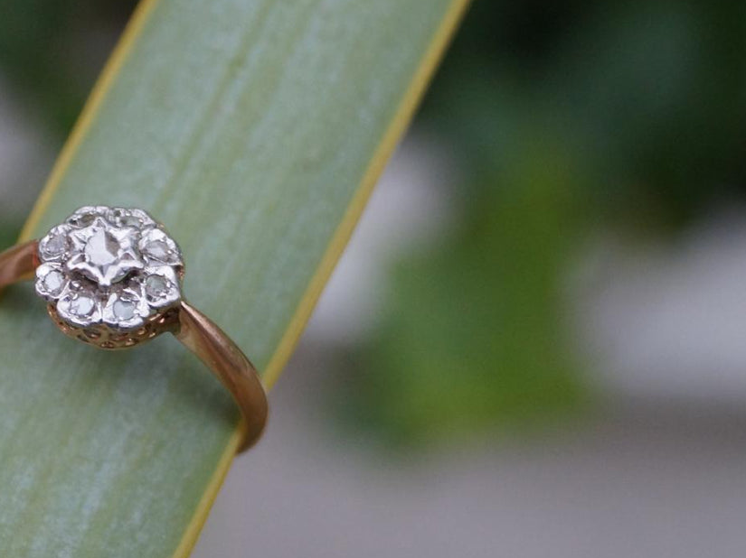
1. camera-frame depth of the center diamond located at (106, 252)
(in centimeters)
That's 11.0 cm.
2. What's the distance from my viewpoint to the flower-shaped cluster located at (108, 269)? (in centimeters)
I'd say 10.9 cm.
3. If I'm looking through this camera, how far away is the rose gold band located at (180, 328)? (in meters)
Roughly 0.110 m.
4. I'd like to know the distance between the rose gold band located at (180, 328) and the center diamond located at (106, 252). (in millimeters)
Best guess: 7 mm.
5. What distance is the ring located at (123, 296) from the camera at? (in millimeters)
Around 108 mm.
